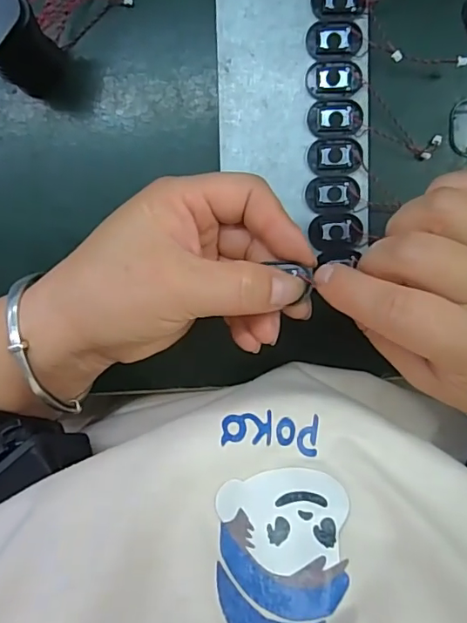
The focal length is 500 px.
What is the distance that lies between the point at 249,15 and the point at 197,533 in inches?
9.67

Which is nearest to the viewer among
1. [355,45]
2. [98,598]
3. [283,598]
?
[98,598]

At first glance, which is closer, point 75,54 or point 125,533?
point 125,533

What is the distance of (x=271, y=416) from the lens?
0.22 meters

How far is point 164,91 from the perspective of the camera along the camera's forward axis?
26.6 cm

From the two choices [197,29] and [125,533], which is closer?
[125,533]

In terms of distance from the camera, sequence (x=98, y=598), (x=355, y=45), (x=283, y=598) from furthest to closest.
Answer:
1. (x=355, y=45)
2. (x=283, y=598)
3. (x=98, y=598)

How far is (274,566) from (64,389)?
11.4cm

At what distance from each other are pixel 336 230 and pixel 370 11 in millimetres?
114

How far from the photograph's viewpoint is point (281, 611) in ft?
0.63

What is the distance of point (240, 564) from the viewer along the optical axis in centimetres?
19.0

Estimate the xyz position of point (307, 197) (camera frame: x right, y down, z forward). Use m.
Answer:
(0.040, -0.062, 0.267)

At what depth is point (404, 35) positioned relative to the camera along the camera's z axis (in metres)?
0.25

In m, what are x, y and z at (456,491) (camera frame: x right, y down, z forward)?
(0.093, 0.074, 0.215)

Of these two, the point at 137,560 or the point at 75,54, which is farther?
the point at 75,54

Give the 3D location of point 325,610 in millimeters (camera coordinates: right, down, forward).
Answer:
(34, 111, 196)

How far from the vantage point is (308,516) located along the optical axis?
20.6cm

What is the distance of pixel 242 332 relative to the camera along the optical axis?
22.5 centimetres

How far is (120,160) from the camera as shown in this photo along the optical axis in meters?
0.27

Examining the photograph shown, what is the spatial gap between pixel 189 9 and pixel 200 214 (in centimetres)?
13.3

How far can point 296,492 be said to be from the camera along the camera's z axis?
0.689 feet
